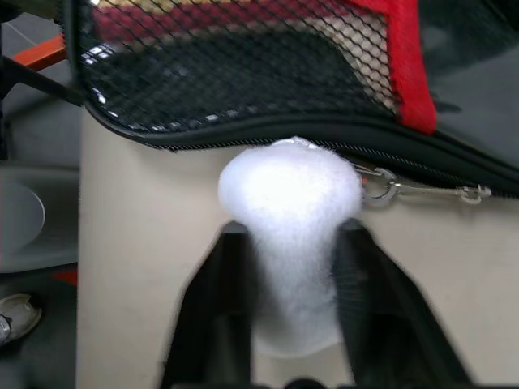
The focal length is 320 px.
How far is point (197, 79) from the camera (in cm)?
11.3
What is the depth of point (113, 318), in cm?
13.1
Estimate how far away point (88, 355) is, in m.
0.131
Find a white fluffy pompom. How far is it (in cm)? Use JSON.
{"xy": [290, 190], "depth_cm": 8.3}
